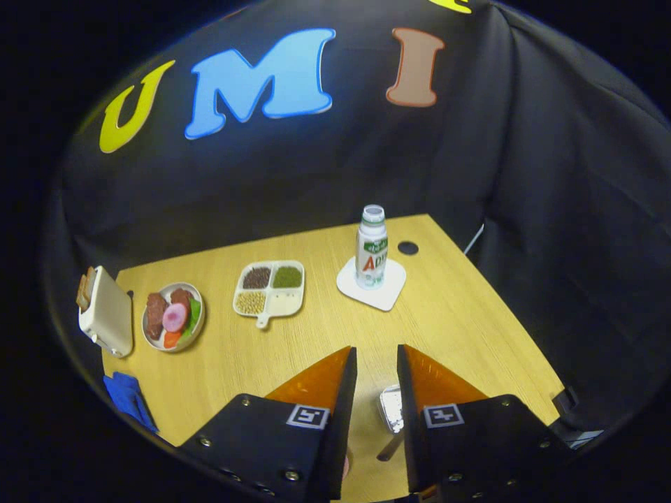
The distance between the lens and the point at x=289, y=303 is 44.2 cm.
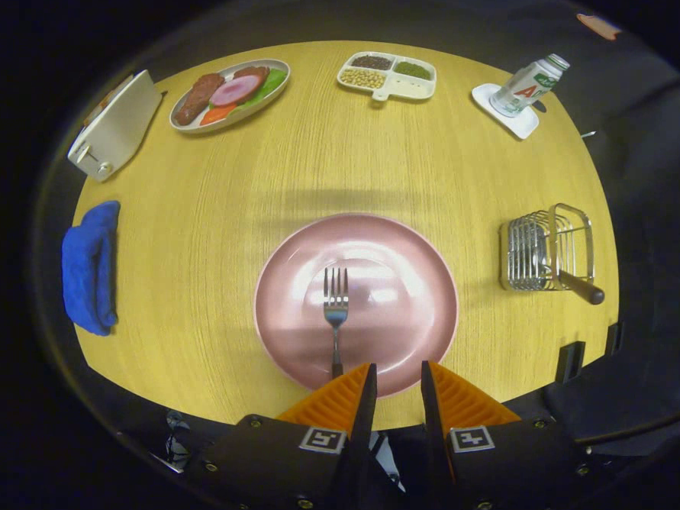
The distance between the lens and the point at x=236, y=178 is 28.3 cm.
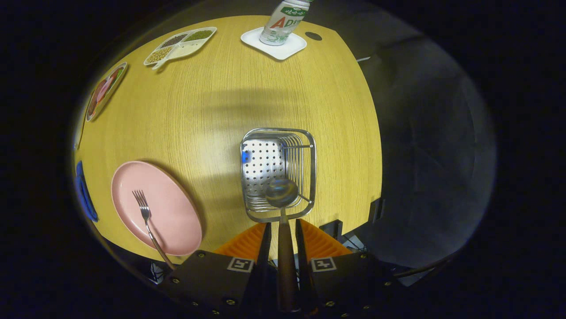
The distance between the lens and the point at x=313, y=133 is 26.6 cm.
